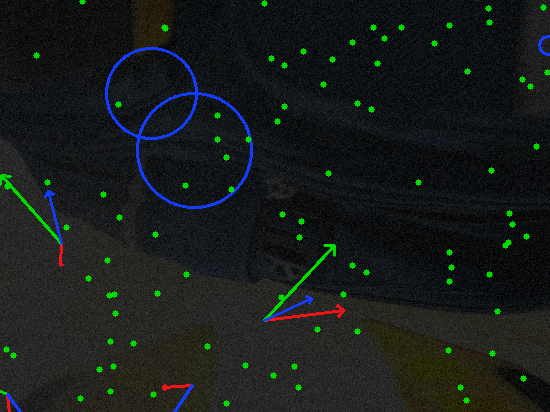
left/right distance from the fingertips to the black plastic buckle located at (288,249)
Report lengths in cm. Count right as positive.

0.3

